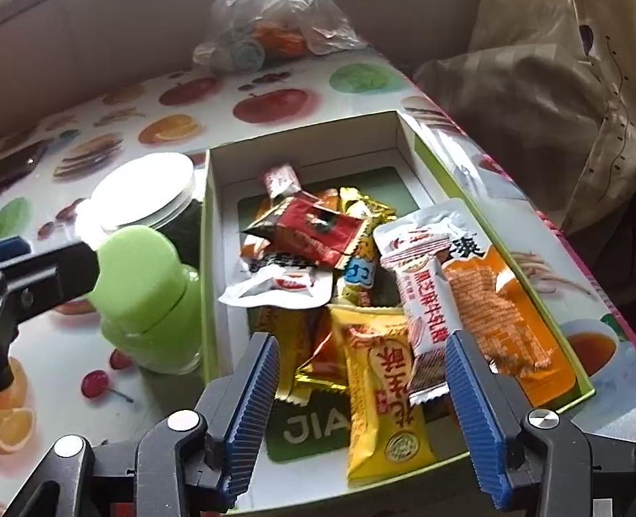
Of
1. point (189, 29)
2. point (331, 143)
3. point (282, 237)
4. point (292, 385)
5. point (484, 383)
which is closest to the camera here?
point (484, 383)

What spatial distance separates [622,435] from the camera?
12.8 centimetres

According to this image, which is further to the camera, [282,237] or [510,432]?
[282,237]

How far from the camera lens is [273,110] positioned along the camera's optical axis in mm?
402

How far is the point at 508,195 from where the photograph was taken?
0.259 metres

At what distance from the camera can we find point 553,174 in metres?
0.506

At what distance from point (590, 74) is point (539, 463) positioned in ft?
1.976

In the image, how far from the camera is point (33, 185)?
385 millimetres

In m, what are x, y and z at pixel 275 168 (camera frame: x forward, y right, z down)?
(0.284, -0.031, -0.063)

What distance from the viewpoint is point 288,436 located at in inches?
6.75

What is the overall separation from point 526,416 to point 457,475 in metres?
0.090

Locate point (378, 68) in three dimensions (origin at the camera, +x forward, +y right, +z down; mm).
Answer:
(446, 69, -227)

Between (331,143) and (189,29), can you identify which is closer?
(331,143)

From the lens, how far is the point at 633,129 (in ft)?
1.365

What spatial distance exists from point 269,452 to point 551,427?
0.132m

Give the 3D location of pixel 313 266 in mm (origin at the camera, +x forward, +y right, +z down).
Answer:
(210, -2, 4)

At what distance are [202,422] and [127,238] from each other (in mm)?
130

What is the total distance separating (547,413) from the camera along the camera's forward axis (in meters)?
0.073

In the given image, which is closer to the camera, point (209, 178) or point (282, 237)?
point (282, 237)

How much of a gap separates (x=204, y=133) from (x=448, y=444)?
35.6cm

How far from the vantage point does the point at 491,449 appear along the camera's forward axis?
0.072m

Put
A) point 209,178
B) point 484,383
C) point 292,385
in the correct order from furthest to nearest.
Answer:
point 209,178 > point 292,385 > point 484,383

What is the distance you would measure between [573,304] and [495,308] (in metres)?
0.068
